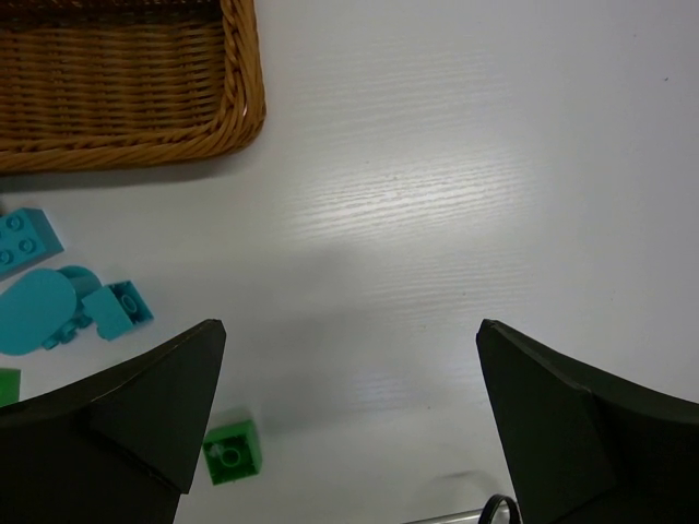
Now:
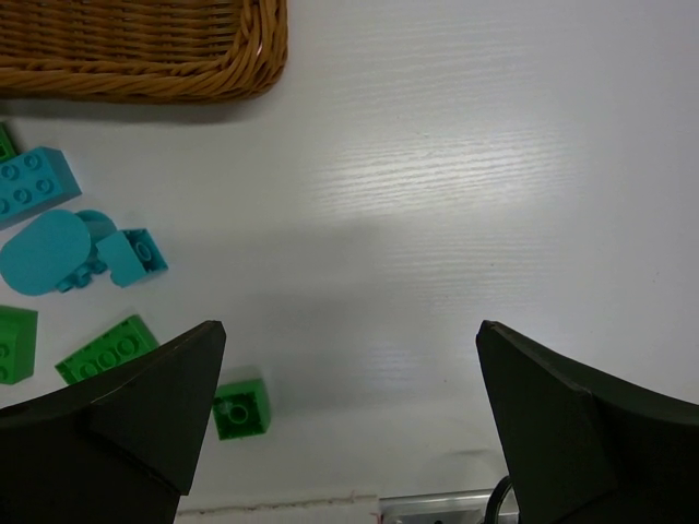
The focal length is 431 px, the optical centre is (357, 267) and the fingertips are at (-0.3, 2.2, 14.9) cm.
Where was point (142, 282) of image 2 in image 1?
[128, 334]
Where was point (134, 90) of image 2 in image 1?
[128, 160]
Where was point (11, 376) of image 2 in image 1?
out of view
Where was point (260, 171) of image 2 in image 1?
[242, 220]
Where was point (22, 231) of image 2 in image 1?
[5, 292]
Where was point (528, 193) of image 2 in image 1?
[493, 225]
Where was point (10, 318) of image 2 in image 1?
out of view
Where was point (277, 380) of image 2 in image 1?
[267, 417]
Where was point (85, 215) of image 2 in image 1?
[69, 272]
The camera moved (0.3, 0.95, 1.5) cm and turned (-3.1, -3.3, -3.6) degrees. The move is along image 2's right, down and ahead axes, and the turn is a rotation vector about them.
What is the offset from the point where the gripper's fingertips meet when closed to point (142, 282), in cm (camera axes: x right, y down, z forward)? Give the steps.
Same point in image 1: (128, 334)
Lens distortion: small
With the camera's turn undone = (128, 334) rotated by (3.1, 3.3, 3.6) degrees = (157, 296)
Parallax in x = 157 - 142 = 15 px
Pixels from centre = 157 - 357 = -200 px
Depth = (focal length * move right - pixels from centre * move ahead) / parallax = (431 * 0.3 - (-200) * 1.5) / 15 = (129.3 - (-300)) / 15 = 429.3 / 15 = 28.6 cm
Right of the camera ≈ -14.4 cm
Down from the camera ≈ 1.1 cm
From the fingertips = (right, down, depth) - fingertips = (-14.4, 1.1, 28.6) - (-0.3, 2.2, 14.9) = (-14.1, -1.1, 13.7) cm
Between the fingers? no
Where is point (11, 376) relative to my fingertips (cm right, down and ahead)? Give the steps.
Same point in image 1: out of view, so can't triangulate
Estimated depth ≈ 28.2 cm
Right of the camera ≈ -23.0 cm
Down from the camera ≈ 7.2 cm
From the fingertips = (right, down, depth) - fingertips = (-23.0, 7.2, 28.2) - (-0.3, 2.2, 14.9) = (-22.7, 5.0, 13.3) cm
Between the fingers? no
